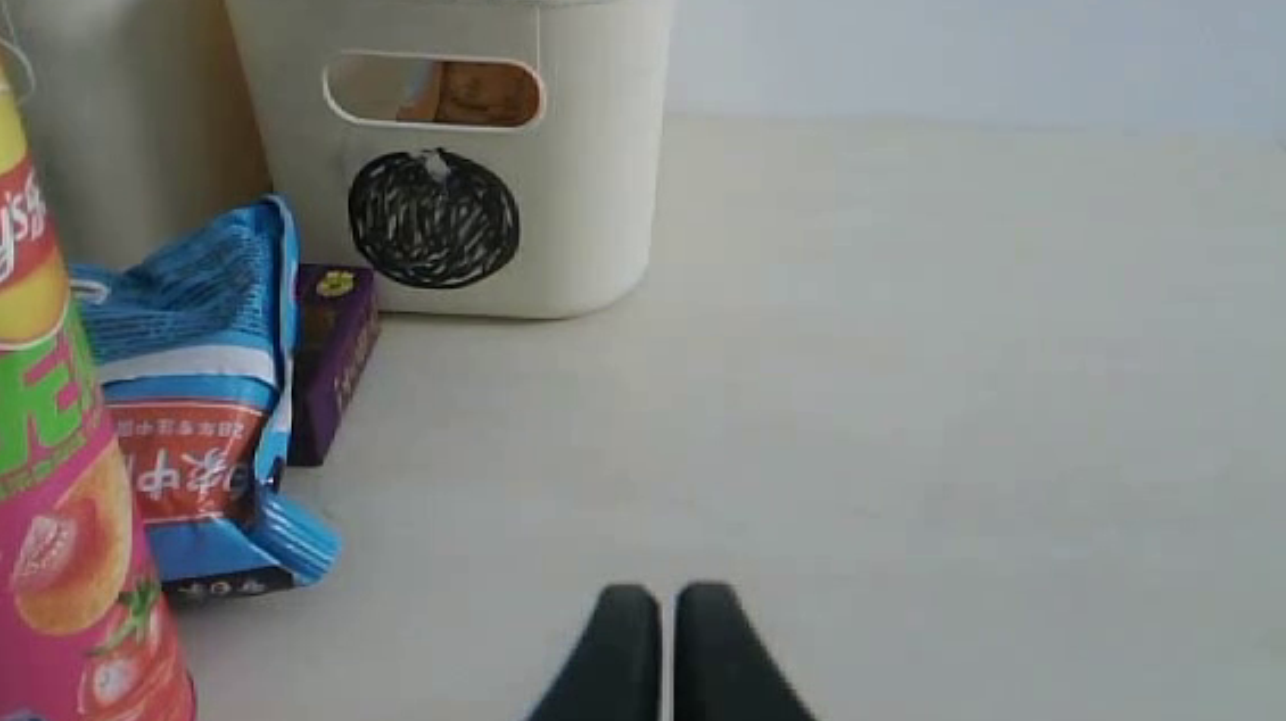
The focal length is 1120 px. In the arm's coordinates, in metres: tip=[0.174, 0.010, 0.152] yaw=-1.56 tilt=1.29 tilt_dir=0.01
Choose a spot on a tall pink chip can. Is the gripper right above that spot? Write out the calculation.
Tall pink chip can: at (78, 706)
Spot straight below the gripper: below the picture
Error right in the picture ≈ -0.130 m
Error up in the picture ≈ 0.080 m
Picture right, in the arm's axes = (cos(yaw), sin(yaw)) = (cos(-1.56), sin(-1.56)) = (0.011, -1.000)
Picture up, in the arm's axes = (-sin(yaw), cos(yaw)) = (1.000, 0.011)
Move = error right × picture right + error up × picture up = -0.130 × (0.011, -1.000) + 0.080 × (1.000, 0.011) = (0.079, 0.131) m
New position = tip + move = (0.174, 0.010) + (0.079, 0.131) = (0.253, 0.141) m
Length of the move = √(0.079² + 0.131²) = 0.153 m
Lined up (within 0.02 m)? 0.153 ≥ 0.02, so no
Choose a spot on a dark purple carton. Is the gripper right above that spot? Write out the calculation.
Dark purple carton: at (335, 294)
Spot straight below the gripper: below the picture
Error right in the picture ≈ -0.127 m
Error up in the picture ≈ 0.285 m
Picture right, in the arm's axes = (cos(yaw), sin(yaw)) = (cos(-1.56), sin(-1.56)) = (0.011, -1.000)
Picture up, in the arm's axes = (-sin(yaw), cos(yaw)) = (1.000, 0.011)
Move = error right × picture right + error up × picture up = -0.127 × (0.011, -1.000) + 0.285 × (1.000, 0.011) = (0.284, 0.130) m
New position = tip + move = (0.174, 0.010) + (0.284, 0.130) = (0.458, 0.140) m
Length of the move = √(0.284² + 0.130²) = 0.312 m
Lined up (within 0.02 m)? 0.312 ≥ 0.02, so no
